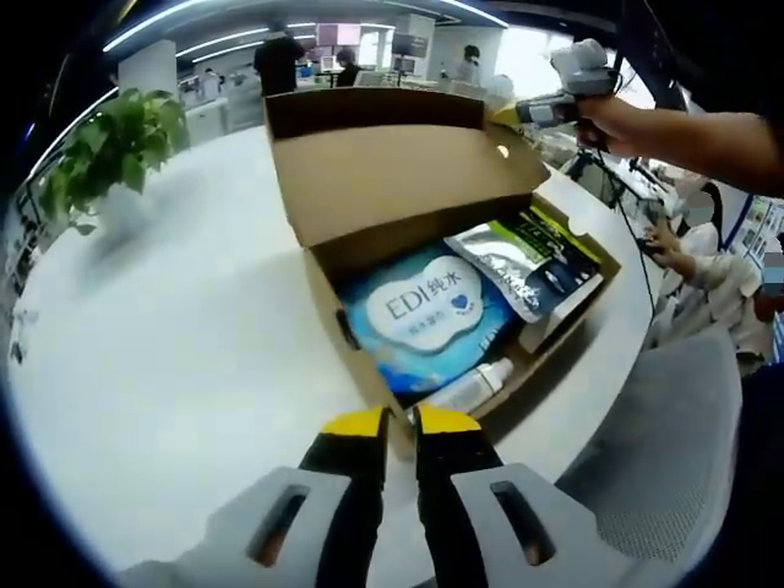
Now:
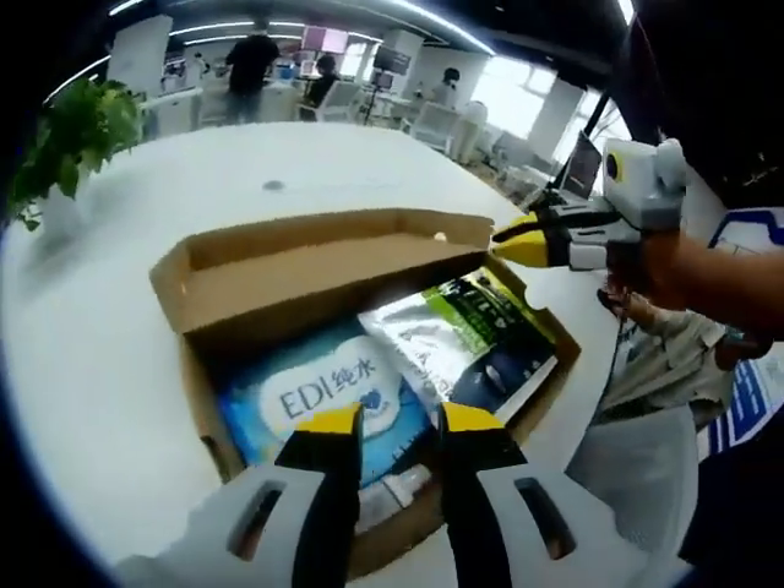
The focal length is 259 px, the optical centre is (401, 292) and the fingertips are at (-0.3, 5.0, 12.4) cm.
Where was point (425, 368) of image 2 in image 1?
[500, 273]
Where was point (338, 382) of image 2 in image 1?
[433, 289]
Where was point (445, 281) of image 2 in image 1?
[505, 215]
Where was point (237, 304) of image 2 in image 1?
[348, 224]
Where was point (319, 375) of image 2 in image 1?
[416, 284]
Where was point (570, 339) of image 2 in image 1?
[610, 258]
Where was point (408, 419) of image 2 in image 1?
[490, 317]
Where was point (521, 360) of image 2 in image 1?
[572, 271]
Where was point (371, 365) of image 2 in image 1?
[457, 276]
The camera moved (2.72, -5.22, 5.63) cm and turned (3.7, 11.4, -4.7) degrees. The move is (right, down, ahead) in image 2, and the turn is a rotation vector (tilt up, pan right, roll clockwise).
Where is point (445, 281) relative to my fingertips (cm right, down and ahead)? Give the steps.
Same point in image 1: (505, 215)
Lens distortion: too large to triangulate
Estimated depth: about 25.7 cm
Right of the camera = (x - centre x) * depth / focal length = (445 - 401) * 25.7 / 259 = 4.4 cm
Down from the camera = (y - centre y) * depth / focal length = (281 - 292) * 25.7 / 259 = -1.1 cm
From the fingertips = (right, down, depth) - fingertips = (4.4, -1.1, 25.7) - (-0.3, 5.0, 12.4) = (4.7, -6.1, 13.3) cm
Between the fingers? no
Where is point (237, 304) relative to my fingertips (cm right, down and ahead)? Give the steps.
Same point in image 1: (348, 224)
Lens distortion: significant, but it mostly cancels in the depth
Corrected for the turn = (348, 224) rotated by (-3.7, -11.4, 4.7) degrees = (298, 232)
Parallax in y = 232 - 304 = -72 px
Pixels from centre = 232 - 292 = -60 px
Depth = (focal length * move down - pixels from centre * move ahead) / parallax = (259 * (-5.22) - (-60) * 5.63) / (-72) = (-1351.98 - (-337.8)) / (-72) = -1014.18 / (-72) = 14.1 cm
Right of the camera: about -10.5 cm
Down from the camera: about 0.8 cm
From the fingertips = (right, down, depth) - fingertips = (-10.5, 0.8, 14.1) - (-0.3, 5.0, 12.4) = (-10.2, -4.2, 1.7) cm
Between the fingers? no
